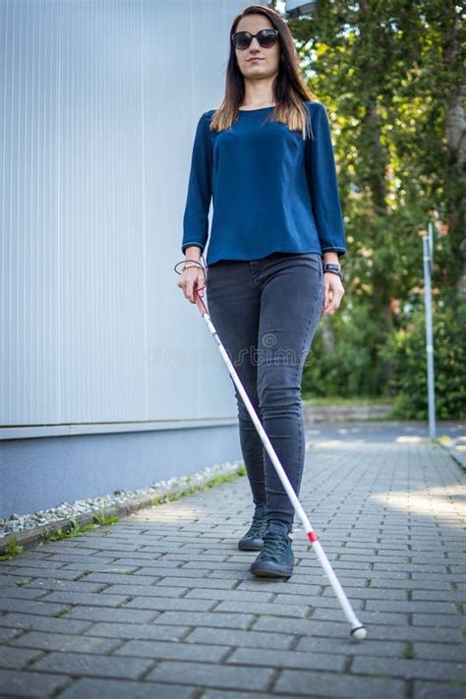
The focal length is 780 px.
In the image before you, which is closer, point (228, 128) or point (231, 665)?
point (231, 665)

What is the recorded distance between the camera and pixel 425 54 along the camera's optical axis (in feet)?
31.8

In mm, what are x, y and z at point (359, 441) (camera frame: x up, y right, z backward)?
(-1460, 1996, -12336)

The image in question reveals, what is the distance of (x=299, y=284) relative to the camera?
3.00m

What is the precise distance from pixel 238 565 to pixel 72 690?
53.7 inches

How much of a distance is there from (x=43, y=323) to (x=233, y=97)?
1.84 metres

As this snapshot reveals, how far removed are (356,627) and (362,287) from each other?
19478 mm

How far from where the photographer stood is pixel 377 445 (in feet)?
36.7

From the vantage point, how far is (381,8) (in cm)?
896

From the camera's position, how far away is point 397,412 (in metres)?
18.0

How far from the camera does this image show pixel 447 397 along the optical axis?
1689cm

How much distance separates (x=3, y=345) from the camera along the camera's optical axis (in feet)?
13.4

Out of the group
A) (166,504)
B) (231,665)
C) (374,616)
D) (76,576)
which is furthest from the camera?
(166,504)

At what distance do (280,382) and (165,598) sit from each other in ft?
2.90

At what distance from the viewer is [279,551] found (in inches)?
114

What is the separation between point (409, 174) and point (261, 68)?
42.6ft

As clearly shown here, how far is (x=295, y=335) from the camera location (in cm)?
298

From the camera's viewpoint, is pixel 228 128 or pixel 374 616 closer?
pixel 374 616

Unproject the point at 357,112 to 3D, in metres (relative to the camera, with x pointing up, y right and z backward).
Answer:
(3.52, 1.85, -11.59)

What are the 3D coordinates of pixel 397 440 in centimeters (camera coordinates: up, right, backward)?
(-146, 263, -1245)

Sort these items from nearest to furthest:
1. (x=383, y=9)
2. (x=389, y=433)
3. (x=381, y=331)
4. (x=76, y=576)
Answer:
1. (x=76, y=576)
2. (x=383, y=9)
3. (x=389, y=433)
4. (x=381, y=331)

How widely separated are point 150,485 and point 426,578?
3.09m
